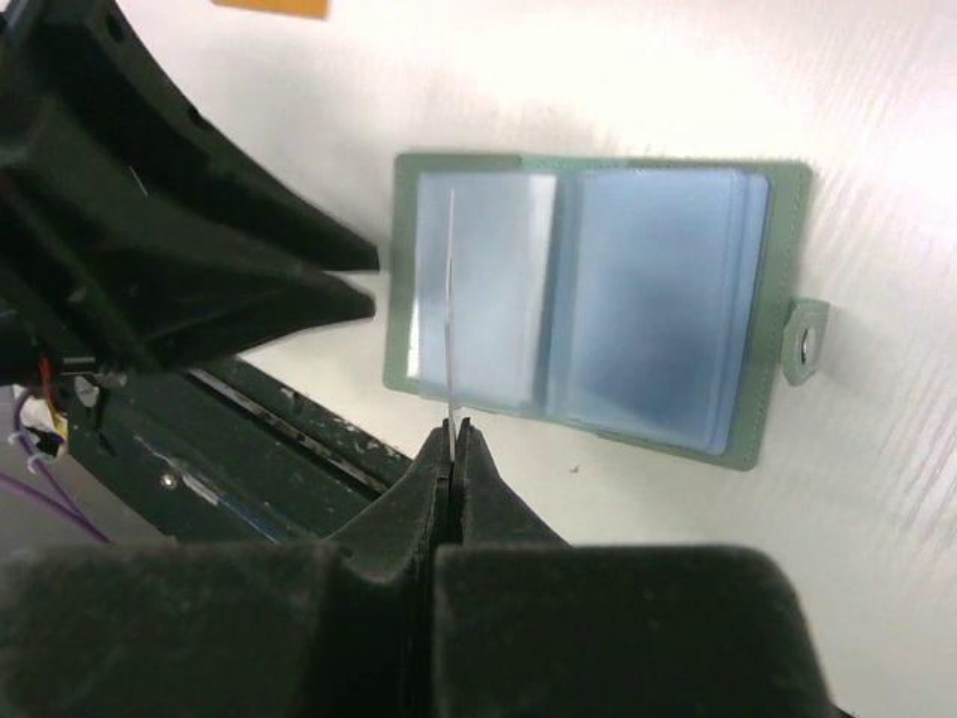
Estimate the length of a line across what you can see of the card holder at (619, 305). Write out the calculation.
Actual span ≈ 10.2 cm
Opposite edges: (600, 435), (607, 161)
Span in the image = √((607 - 600)² + (435 - 161)²) = 274 px
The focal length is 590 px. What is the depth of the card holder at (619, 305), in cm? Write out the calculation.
Distance = focal length × actual span / span in the image = 590 × 10.2 / 274 = 22.0 cm
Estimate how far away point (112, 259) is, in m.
0.167
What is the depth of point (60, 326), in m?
0.179
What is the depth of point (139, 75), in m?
0.172
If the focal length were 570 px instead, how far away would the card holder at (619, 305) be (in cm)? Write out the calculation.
Distance = focal length × actual span / span in the image = 570 × 10.2 / 274 = 21.2 cm
